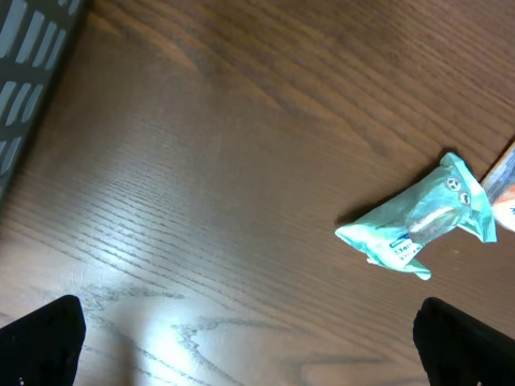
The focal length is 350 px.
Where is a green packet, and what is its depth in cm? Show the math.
Pixel: (443, 204)
Edges: (374, 263), (482, 190)
Size in the image = √((482 − 374)² + (263 − 190)²) = 130 px
Physical size ≈ 10.9 cm
Distance = focal length × physical size ÷ size in the image = 350 × 10.9 ÷ 130 = 29.3 cm
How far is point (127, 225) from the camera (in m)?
0.29
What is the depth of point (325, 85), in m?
0.29
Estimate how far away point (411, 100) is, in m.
0.30
